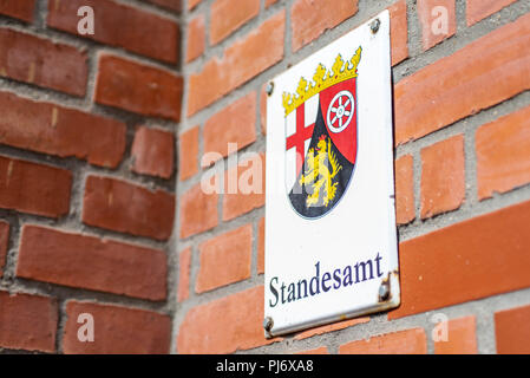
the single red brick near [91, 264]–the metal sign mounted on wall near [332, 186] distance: 1.2 feet
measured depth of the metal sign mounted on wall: 4.5 feet
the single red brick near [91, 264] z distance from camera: 5.2 feet
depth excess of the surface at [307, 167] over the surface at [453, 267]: 0.6 feet
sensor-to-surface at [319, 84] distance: 4.7 feet
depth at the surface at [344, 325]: 4.4 feet
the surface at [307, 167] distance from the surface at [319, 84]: 0.3 feet
